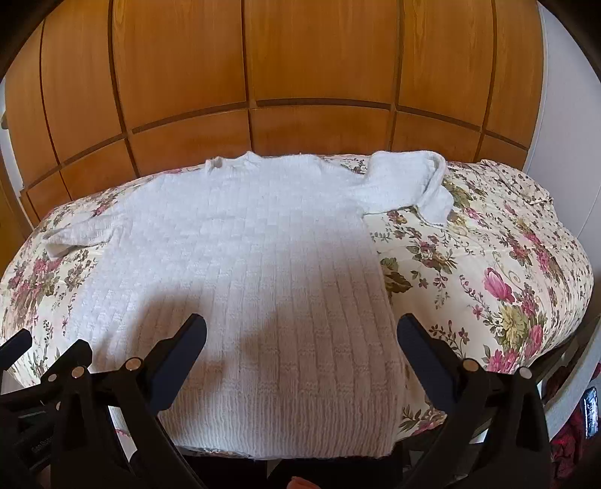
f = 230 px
From where this photo was taken, how far away is the floral cloth at pixel (x=488, y=271)? about 26.0 cm
From where this photo was taken, how far away is the sweater at pixel (x=244, y=256)? about 27.3 cm
From where this photo was taken, how far away is the surface at (x=271, y=183)? about 39.7 cm
From where this photo was taken, how far away is the surface at (x=412, y=351)? about 8.9 cm
